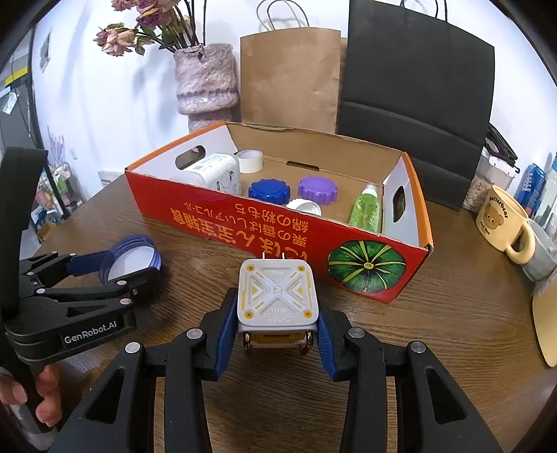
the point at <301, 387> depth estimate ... 4.6 inches
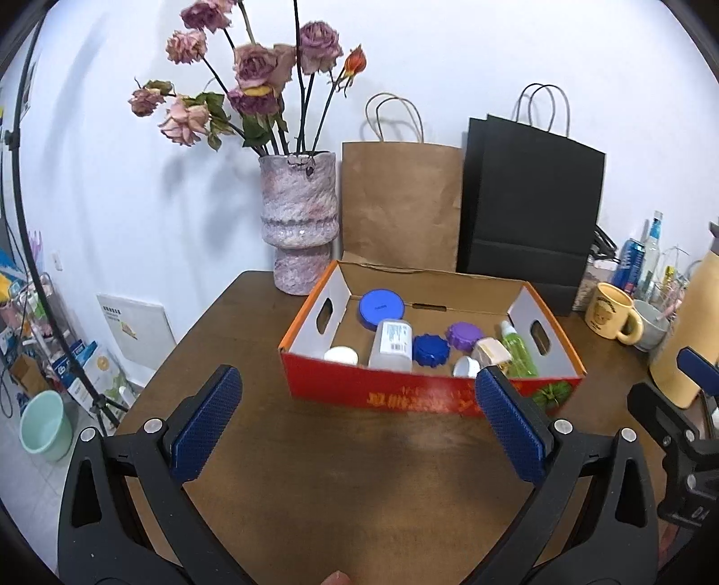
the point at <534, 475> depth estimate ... 2.0 inches
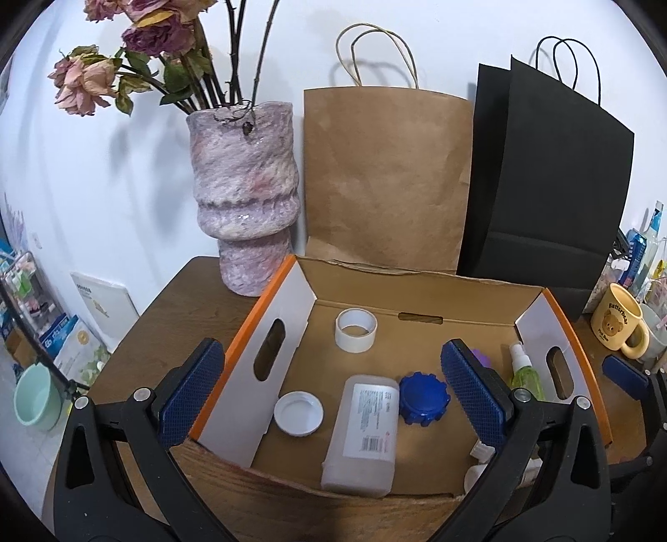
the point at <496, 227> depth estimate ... 9.2 inches
